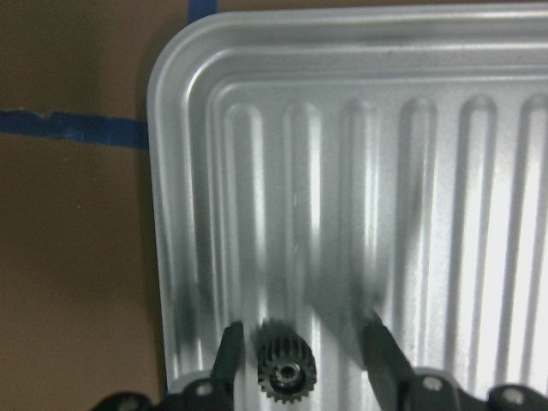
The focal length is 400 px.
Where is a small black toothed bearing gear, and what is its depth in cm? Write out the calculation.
Location: (286, 370)
Edges: (258, 369), (315, 369)
Apparent size = 315 - 258 = 57 px
Real size: about 2.1 cm
Distance = focal length * real size / apparent size = 400 * 2.1 / 57 = 14.7 cm
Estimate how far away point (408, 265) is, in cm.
14.8
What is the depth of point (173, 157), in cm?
13.9
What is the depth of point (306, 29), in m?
0.128
